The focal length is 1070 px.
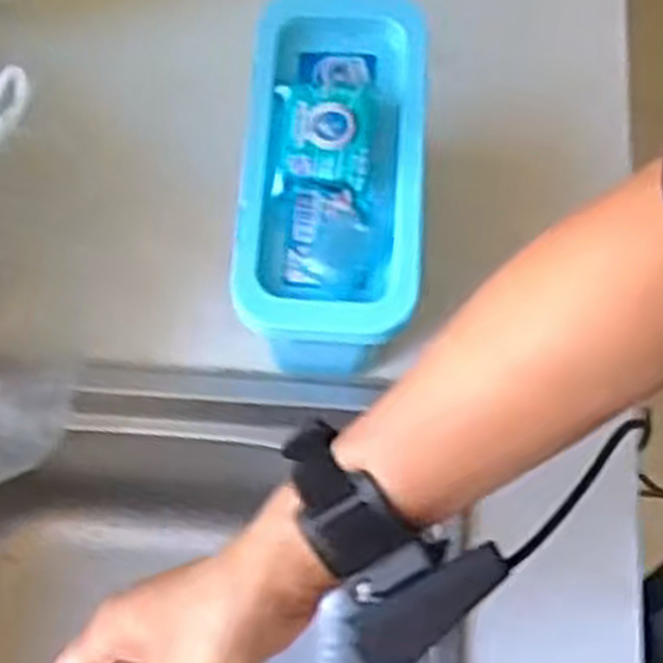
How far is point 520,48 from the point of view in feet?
2.501

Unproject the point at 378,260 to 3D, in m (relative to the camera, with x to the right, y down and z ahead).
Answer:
(0.021, -0.033, 0.499)

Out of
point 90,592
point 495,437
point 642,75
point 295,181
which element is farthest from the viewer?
point 642,75

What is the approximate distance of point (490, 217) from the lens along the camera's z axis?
60.0 cm

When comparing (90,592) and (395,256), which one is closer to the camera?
(395,256)

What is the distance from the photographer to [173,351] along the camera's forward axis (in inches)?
23.78

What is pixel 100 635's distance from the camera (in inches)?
17.31

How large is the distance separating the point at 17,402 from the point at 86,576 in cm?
19.4

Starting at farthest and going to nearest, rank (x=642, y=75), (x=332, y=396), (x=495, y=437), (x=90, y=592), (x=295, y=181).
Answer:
(x=642, y=75) > (x=90, y=592) > (x=332, y=396) > (x=295, y=181) > (x=495, y=437)

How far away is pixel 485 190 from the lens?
600mm

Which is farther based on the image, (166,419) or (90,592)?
(90,592)

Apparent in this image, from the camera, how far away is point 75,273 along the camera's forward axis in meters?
0.615

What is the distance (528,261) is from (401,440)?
8.0cm

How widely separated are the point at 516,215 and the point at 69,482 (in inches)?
13.32

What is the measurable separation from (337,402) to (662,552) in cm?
41.6

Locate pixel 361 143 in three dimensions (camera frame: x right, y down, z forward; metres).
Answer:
(0.014, -0.088, 0.506)

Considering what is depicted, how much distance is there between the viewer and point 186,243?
638 millimetres

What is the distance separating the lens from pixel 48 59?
649 millimetres

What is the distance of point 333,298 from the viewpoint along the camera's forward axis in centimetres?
49.3

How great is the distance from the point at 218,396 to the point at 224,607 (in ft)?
0.622

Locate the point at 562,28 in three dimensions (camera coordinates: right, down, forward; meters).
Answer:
(0.158, -0.207, 0.753)

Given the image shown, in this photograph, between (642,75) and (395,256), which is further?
(642,75)

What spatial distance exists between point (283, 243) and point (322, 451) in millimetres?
128
